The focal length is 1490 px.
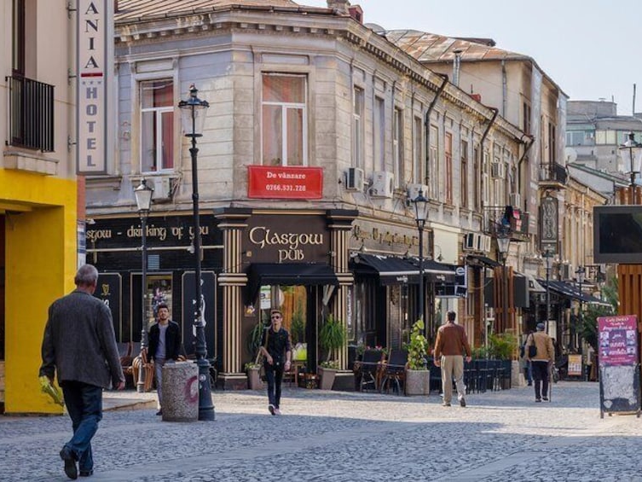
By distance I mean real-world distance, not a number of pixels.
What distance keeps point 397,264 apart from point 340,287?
315 centimetres

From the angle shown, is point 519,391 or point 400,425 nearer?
point 400,425

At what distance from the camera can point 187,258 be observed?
33.1m

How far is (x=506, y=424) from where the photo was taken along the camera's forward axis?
21.9m

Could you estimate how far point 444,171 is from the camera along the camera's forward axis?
43.5 meters

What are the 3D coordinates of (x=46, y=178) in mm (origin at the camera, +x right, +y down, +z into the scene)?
(-3899, -884, 21140)

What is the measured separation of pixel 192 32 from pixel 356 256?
20.6 feet

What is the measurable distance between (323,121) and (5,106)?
13799 mm

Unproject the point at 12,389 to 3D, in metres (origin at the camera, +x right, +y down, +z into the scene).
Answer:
(-4.44, 2.13, 21.39)

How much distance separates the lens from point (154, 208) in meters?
33.6

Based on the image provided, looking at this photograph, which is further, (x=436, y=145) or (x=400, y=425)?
(x=436, y=145)

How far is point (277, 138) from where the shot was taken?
33.1 metres

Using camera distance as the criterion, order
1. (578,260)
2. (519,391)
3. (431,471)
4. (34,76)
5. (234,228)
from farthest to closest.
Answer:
(578,260), (519,391), (234,228), (34,76), (431,471)

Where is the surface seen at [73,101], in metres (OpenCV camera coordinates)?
(-3.60, -2.03, 21.68)

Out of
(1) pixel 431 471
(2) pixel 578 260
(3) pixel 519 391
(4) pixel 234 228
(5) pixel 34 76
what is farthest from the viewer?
(2) pixel 578 260

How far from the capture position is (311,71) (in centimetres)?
3313

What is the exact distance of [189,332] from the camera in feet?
107

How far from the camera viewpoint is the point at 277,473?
1350 cm

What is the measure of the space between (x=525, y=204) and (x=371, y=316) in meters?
20.3

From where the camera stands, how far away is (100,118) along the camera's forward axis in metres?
21.4

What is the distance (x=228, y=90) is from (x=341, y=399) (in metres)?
7.53

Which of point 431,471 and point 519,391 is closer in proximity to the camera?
point 431,471

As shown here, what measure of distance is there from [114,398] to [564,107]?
144ft
